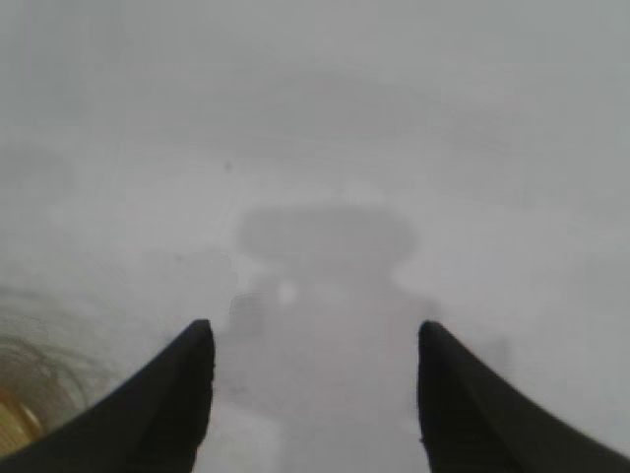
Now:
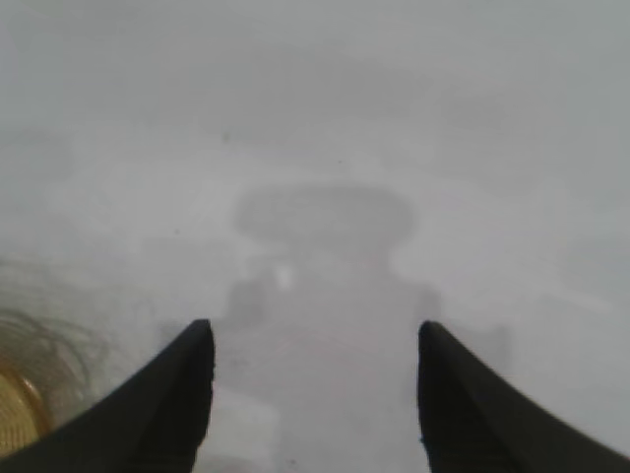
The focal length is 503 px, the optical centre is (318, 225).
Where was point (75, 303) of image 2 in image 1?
[75, 328]
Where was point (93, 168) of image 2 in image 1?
[90, 194]
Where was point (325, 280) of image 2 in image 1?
[325, 296]
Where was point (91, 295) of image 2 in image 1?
[90, 320]
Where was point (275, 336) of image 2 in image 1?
[276, 355]
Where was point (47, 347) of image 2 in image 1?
[47, 375]
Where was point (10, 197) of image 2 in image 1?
[8, 225]
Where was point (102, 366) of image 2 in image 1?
[104, 391]
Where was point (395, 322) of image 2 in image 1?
[396, 336]
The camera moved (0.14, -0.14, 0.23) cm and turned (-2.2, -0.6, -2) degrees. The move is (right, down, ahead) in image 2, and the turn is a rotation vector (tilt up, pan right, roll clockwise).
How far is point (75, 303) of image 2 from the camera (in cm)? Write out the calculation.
Match in image 1: (75, 328)
Lens distortion: small
With the camera's turn undone = (75, 328) rotated by (2.2, 0.6, 2) degrees = (80, 299)
Shift in x = 80 - 75 = 5 px, too small to triangulate
Depth by eye ≈ 26.1 cm
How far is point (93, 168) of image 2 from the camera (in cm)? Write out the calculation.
Match in image 1: (90, 194)
Lens distortion: small
With the camera's turn undone = (90, 194) rotated by (2.2, 0.6, 2) degrees = (97, 167)
Shift in x = 97 - 93 = 4 px, too small to triangulate
Depth by eye ≈ 26.9 cm
